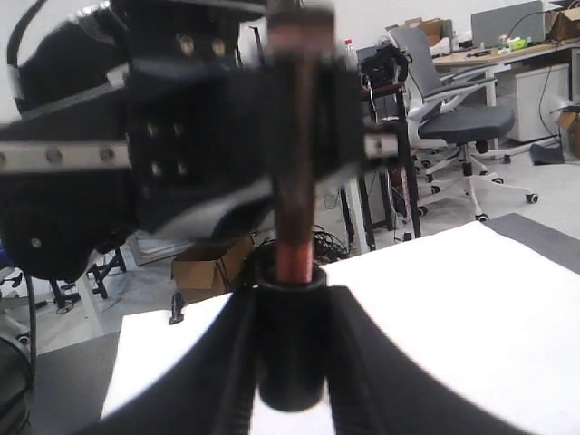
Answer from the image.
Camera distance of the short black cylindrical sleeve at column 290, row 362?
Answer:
around 0.11 meters
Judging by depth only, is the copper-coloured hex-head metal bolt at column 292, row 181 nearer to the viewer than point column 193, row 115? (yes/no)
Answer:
yes
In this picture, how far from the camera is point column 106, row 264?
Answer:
around 2.67 meters
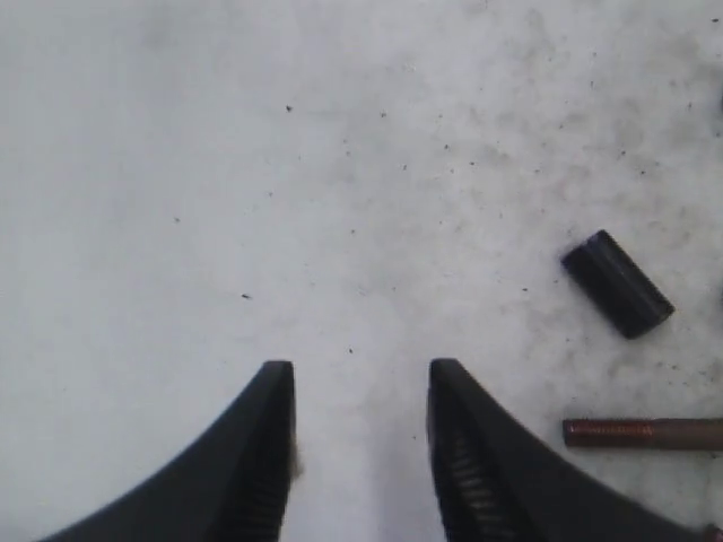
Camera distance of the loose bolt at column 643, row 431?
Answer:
around 0.18 meters
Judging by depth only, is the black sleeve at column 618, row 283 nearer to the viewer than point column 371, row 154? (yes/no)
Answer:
yes
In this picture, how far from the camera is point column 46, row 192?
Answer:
around 0.23 meters
